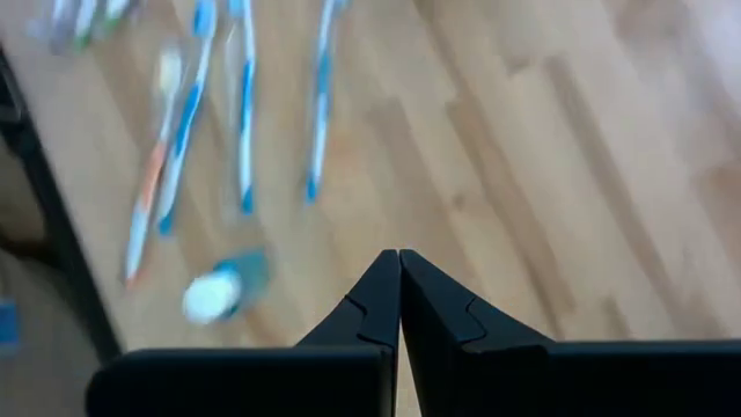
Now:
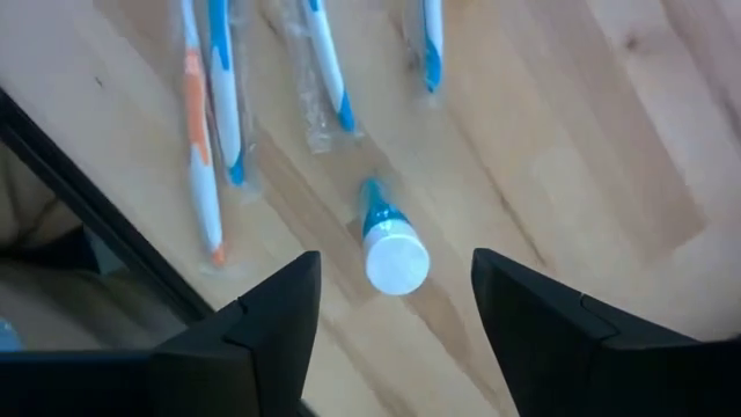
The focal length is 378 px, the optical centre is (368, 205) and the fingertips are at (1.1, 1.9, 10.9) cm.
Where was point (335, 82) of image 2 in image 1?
[243, 174]
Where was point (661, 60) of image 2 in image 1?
[478, 219]
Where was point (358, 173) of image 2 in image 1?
[250, 247]
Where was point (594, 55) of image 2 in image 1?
[430, 204]
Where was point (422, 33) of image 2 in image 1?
[307, 165]
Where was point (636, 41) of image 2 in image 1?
[461, 200]
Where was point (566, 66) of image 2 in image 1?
[409, 207]
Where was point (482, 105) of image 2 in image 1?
[346, 221]
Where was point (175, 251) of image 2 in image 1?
[101, 269]
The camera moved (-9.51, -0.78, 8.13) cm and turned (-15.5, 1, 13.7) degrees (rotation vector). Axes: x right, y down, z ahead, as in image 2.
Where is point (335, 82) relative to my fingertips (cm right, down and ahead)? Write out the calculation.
Same point in image 1: (243, 174)
Lens distortion: small
Without the rotation = (243, 174) rotated by (15.5, -1, -13.7) degrees = (213, 101)
Disparity in x = 213 − 335 = -122 px
Pixels from centre = 213 − 368 = -155 px
Depth = (focal length × move right − pixels from centre × move ahead) ÷ disparity = (378 × (-9.51) − (-155) × 8.13) ÷ (-122) = (-3594.78 − (-1260.15)) ÷ (-122) = -2334.63 ÷ (-122) = 19.1 cm
Right of the camera = (x − centre x) × depth ÷ focal length = (335 − 368) × 19.1 ÷ 378 = -1.7 cm
Down from the camera = (y − centre y) × depth ÷ focal length = (82 − 205) × 19.1 ÷ 378 = -6.2 cm
Offset = (right, down, depth) − fingertips = (-1.7, -6.2, 19.1) − (1.1, 1.9, 10.9) = (-2.8, -8.1, 8.2) cm
Would closing now pinch that exact spot? no
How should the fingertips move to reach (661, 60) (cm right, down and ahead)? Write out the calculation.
Same point in image 1: (478, 219)
Lens distortion: small
Without the rotation = (478, 219) rotated by (15.5, -1, -13.7) degrees = (462, 89)
Disparity in x = 462 − 661 = -199 px
Pixels from centre = 462 − 368 = 94 px
Depth = (focal length × move right − pixels from centre × move ahead) ÷ disparity = (378 × (-9.51) − 94 × 8.13) ÷ (-199) = (-3594.78 − 764.22) ÷ (-199) = -4359 ÷ (-199) = 21.9 cm
Right of the camera ≈ 17.3 cm
Down from the camera ≈ -8.5 cm
Offset = (right, down, depth) − fingertips = (17.3, -8.5, 21.9) − (1.1, 1.9, 10.9) = (16.2, -10.4, 11.0) cm
Would closing now pinch that exact spot? no
